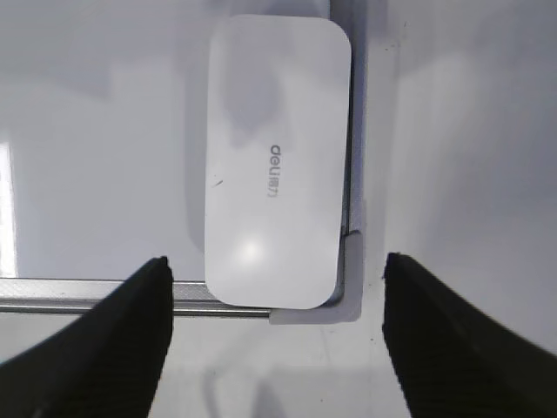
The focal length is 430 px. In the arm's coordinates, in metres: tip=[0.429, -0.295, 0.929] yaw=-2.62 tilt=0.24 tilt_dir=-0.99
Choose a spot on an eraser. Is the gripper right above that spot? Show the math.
Eraser: at (277, 161)
Going straight down, the gripper lands at: (276, 221)
Gap right in the picture: about 0.001 m
Gap up in the picture: about 0.027 m
Picture right, in the arm's axes = (cos(yaw), sin(yaw)) = (cos(-2.62), sin(-2.62)) = (-0.867, -0.498)
Picture up, in the arm's axes = (-sin(yaw), cos(yaw)) = (0.498, -0.867)
Move = gap right * picture right + gap up * picture up = 0.001 * (-0.867, -0.498) + 0.027 * (0.498, -0.867) = (0.013, -0.024) m
New position = tip + move = (0.429, -0.295) + (0.013, -0.024) = (0.442, -0.319) m
Length of the move = sqrt(0.013^2 + (-0.024)^2) = 0.027 m
Lined up (within 0.02 m)? 0.027 >= 0.02, so no
